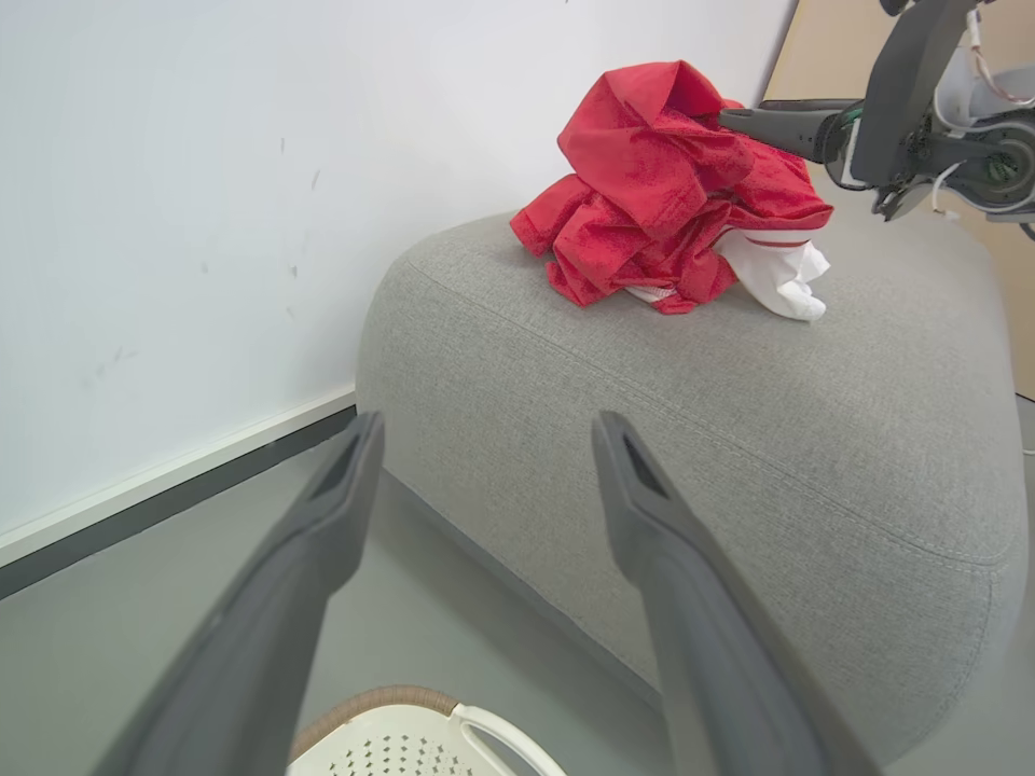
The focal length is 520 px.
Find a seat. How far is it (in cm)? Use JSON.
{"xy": [764, 430], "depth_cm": 33.8}
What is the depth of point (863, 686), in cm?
30.8
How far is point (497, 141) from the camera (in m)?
0.687
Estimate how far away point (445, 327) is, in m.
0.437
